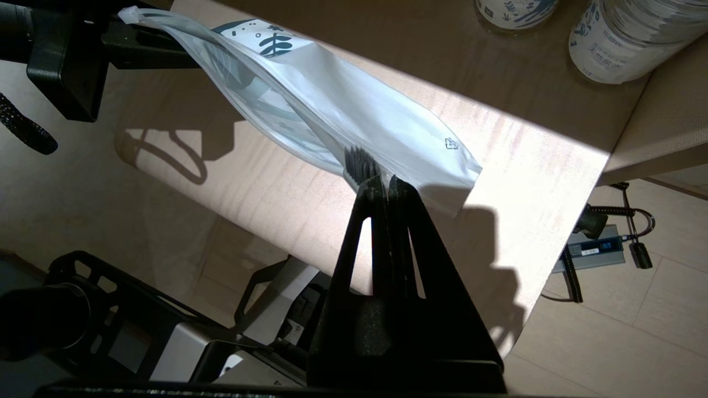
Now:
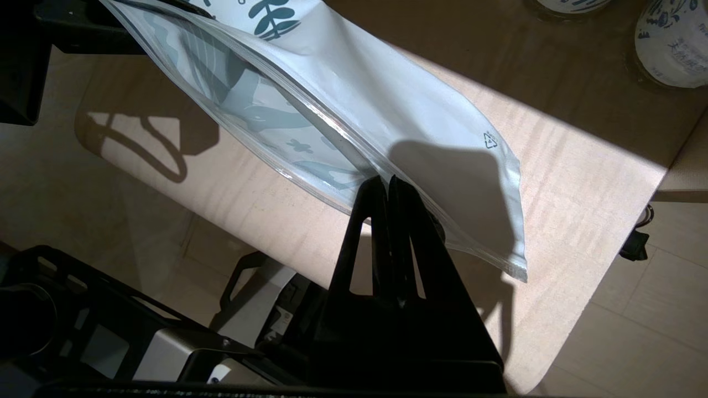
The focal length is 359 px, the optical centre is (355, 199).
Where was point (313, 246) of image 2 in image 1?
[312, 233]
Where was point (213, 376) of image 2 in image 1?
[227, 365]
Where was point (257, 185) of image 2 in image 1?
[265, 183]
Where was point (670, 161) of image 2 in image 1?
[611, 146]
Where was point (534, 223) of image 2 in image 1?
[500, 205]
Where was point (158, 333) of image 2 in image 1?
[178, 326]
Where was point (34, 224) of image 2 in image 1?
[62, 249]
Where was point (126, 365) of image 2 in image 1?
[149, 358]
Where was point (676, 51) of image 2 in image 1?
[595, 53]
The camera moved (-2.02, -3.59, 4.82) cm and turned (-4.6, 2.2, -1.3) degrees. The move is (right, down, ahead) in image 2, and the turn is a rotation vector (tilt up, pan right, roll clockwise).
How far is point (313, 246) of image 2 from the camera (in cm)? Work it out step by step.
Same point in image 1: (312, 233)
Lens distortion: small
With the camera's turn undone = (312, 233) rotated by (4.6, -2.2, 1.3) degrees = (298, 203)
Shift in y = 203 − 246 = -43 px
Pixels from centre = 203 − 199 = 4 px
Depth = (focal length × move down − pixels from centre × move ahead) ÷ shift = (359 × (-3.59) − 4 × 4.82) ÷ (-43) = (-1288.81 − 19.28) ÷ (-43) = -1308.09 ÷ (-43) = 30.4 cm
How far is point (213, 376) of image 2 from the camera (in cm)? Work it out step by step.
Same point in image 1: (227, 365)
Lens distortion: small
With the camera's turn undone = (227, 365) rotated by (4.6, -2.2, 1.3) degrees = (212, 330)
Shift in y = 330 − 376 = -46 px
Pixels from centre = 330 − 199 = 131 px
Depth = (focal length × move down − pixels from centre × move ahead) ÷ shift = (359 × (-3.59) − 131 × 4.82) ÷ (-46) = (-1288.81 − 631.42) ÷ (-46) = -1920.23 ÷ (-46) = 41.7 cm
